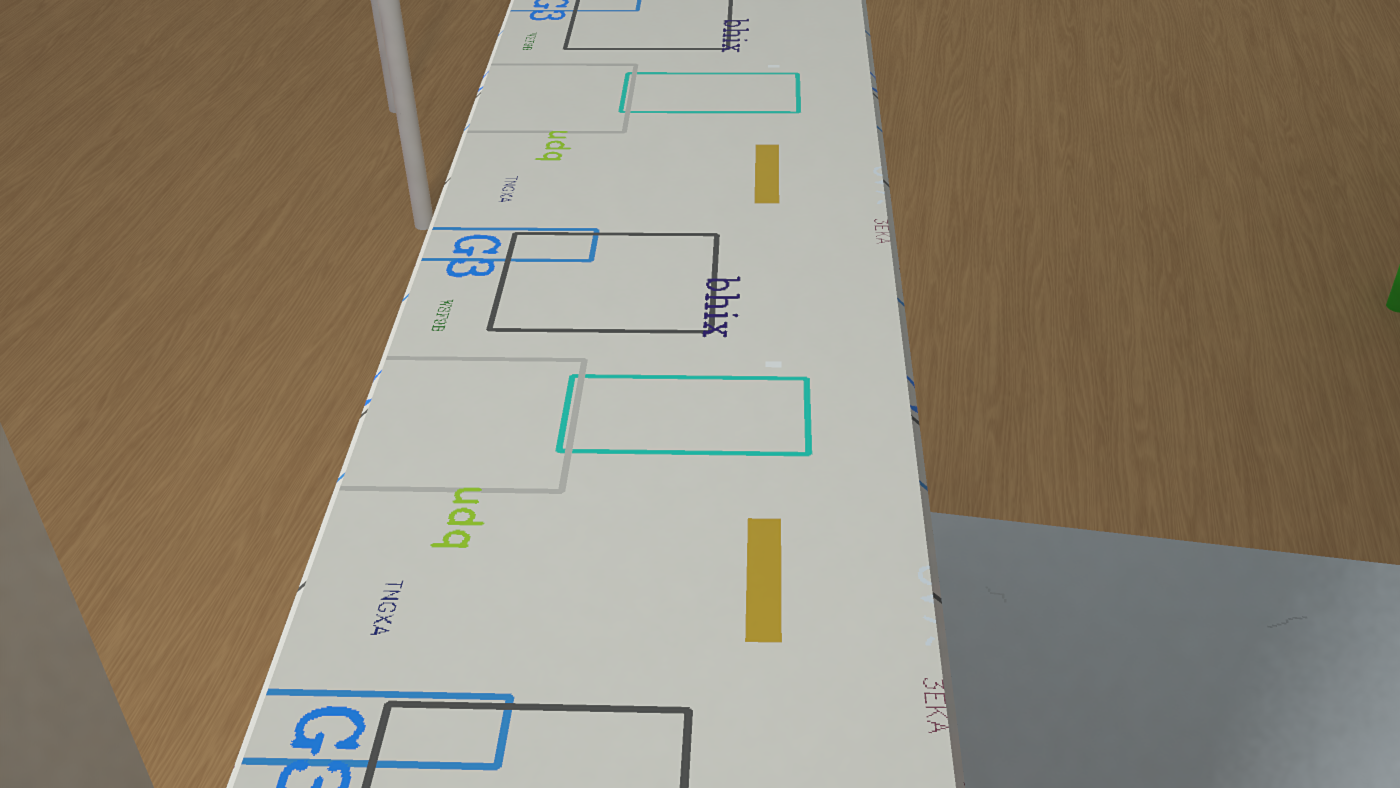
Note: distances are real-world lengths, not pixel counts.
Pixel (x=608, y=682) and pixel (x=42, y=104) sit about 2.57 metres from each other.
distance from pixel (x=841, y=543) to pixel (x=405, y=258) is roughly 1.92 metres
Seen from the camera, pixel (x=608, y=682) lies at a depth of 0.11 metres.
